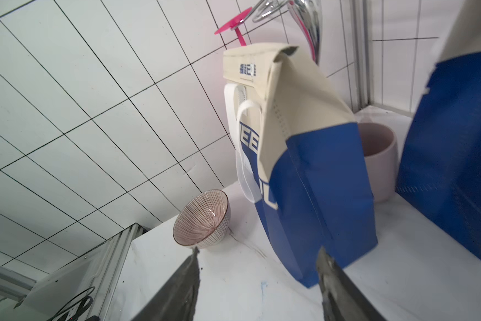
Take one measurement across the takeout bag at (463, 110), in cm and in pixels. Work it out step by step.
Actual size ~ 22.7 cm
Opposite edges: (463, 6), (463, 245)
Apparent size = 245 - 6 = 239 px
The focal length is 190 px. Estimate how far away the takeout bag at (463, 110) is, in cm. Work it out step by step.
Depth = focal length * actual size / apparent size = 190 * 22.7 / 239 = 18.0 cm
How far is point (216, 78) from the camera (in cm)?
41.9
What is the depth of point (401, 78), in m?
0.418
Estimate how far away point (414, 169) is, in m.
0.232
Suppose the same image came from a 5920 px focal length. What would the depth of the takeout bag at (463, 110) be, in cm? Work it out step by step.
Depth = focal length * actual size / apparent size = 5920 * 22.7 / 239 = 562.3 cm
